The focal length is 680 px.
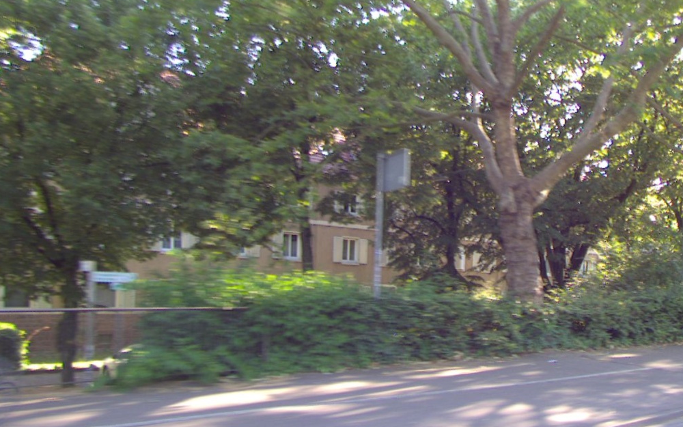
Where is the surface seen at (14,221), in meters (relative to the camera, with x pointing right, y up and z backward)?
(-9.19, -0.28, -20.40)

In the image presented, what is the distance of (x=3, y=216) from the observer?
20253 millimetres

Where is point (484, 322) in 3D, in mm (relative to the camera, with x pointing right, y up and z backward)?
(2855, -2078, -13181)

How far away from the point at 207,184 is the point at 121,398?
1221 cm

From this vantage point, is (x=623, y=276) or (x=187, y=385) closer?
(x=187, y=385)

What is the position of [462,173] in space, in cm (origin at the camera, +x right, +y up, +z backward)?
(547, 176, -3048)

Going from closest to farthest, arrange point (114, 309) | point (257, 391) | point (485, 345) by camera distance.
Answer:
point (257, 391), point (114, 309), point (485, 345)

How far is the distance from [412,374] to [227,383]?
284 centimetres

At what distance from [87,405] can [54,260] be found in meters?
15.4

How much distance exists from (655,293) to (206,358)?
37.1 ft

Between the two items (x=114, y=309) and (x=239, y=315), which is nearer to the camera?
(x=114, y=309)

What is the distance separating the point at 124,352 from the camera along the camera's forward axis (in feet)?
30.9

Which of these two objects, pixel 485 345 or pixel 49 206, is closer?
pixel 485 345

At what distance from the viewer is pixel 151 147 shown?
19969 millimetres

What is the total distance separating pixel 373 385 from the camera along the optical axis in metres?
8.97

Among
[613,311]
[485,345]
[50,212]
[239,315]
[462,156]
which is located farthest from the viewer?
[462,156]

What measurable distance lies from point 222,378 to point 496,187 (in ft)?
27.2

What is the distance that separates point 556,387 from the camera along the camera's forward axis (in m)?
9.11

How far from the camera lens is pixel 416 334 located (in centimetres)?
1362

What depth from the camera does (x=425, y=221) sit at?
98.3 feet

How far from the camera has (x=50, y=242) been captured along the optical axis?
20924 millimetres

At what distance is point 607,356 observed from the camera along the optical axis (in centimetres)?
1234

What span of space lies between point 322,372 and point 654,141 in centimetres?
2191
